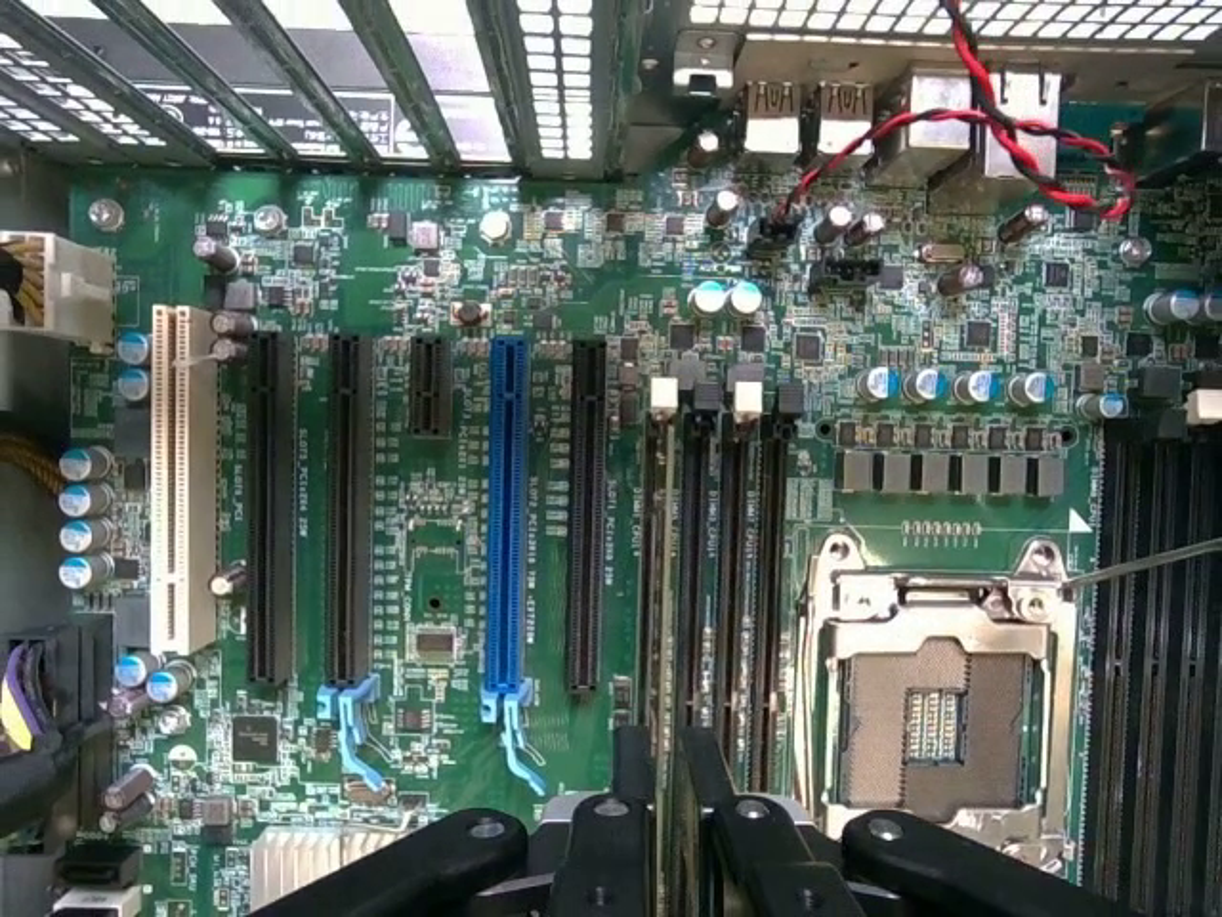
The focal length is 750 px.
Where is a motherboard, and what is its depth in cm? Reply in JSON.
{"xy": [499, 472], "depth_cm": 19.3}
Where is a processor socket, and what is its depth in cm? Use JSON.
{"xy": [936, 682], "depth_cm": 20.4}
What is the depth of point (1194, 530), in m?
0.20
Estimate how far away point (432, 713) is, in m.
0.20
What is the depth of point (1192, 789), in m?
0.21
